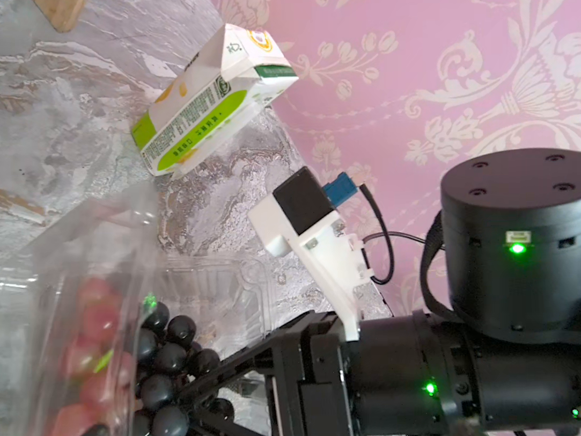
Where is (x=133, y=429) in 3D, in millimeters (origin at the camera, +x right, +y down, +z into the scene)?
(-90, 113, 200)

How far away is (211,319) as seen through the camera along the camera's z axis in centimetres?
30.6

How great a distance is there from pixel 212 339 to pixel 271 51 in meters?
0.214

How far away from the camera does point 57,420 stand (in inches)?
7.29

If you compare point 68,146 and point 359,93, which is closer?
point 68,146

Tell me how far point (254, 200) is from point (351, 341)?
0.759ft

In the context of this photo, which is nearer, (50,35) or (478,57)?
(50,35)

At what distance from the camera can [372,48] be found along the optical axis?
46.7cm

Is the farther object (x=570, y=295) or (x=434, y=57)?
(x=434, y=57)

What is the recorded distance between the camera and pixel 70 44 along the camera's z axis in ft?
0.966

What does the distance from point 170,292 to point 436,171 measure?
1.234ft

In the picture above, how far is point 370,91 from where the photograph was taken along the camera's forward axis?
489 millimetres

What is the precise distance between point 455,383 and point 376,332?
0.138ft

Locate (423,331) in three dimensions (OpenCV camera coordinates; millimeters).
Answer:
(66, 54, 181)

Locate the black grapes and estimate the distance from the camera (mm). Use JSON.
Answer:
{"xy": [168, 424], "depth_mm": 198}

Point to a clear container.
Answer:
(82,253)

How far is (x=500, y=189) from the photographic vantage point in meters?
0.141

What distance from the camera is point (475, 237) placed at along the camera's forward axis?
13.9 centimetres

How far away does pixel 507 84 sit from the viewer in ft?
1.379
